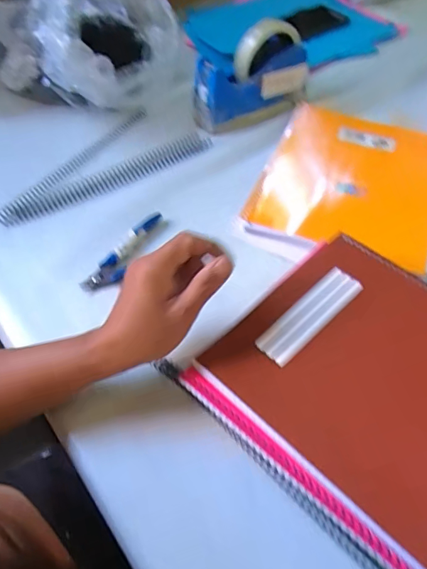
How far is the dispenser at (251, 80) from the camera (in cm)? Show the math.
Endpoints: (194, 75), (308, 75)
Physical span ≈ 15.1 cm
Span in pixels = 308 - 194 = 114 px
Focal length ≈ 440 px
Distance from the camera = focal length * physical span / span in pixels = 440 * 15.1 / 114 = 58.3 cm
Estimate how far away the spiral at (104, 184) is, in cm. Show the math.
Endpoints: (0, 219), (211, 140)
Physical span ≈ 29.0 cm
Span in pixels = sqrt((211 - 0)^2 + (219 - 140)^2) = 225 px
Distance from the camera = focal length * physical span / span in pixels = 440 * 29.0 / 225 = 56.7 cm
